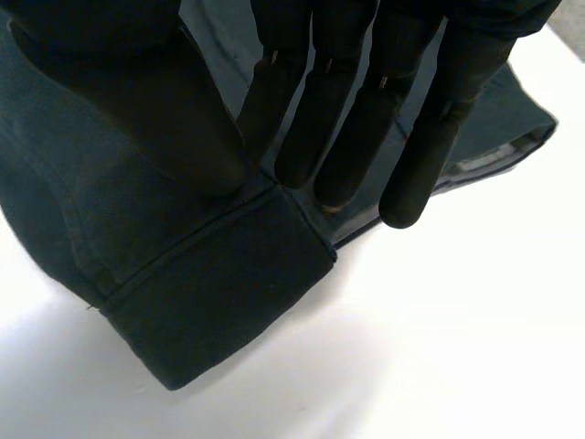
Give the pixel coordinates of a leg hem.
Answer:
[210,294]

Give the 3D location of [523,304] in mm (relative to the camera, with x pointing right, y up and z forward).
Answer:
(173, -65, 264)

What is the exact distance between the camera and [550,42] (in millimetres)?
580

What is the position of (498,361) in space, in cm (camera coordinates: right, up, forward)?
(14.2, -9.9, 24.2)

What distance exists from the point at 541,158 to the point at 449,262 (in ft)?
0.686

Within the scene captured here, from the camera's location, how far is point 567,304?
0.922 ft

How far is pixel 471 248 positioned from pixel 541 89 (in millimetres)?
331

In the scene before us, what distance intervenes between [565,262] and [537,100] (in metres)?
0.237

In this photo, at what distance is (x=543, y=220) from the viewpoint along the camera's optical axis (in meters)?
0.320

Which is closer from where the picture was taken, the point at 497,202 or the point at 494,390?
the point at 494,390

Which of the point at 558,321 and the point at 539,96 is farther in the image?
the point at 539,96

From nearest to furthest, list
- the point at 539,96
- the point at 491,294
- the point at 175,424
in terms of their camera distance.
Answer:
the point at 175,424, the point at 491,294, the point at 539,96

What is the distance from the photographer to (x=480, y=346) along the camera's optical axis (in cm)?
24.3

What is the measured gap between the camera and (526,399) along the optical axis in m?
0.237

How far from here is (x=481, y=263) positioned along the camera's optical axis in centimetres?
26.7

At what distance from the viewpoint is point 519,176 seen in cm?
33.8

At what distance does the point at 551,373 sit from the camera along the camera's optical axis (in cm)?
24.3

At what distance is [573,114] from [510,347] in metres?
0.383
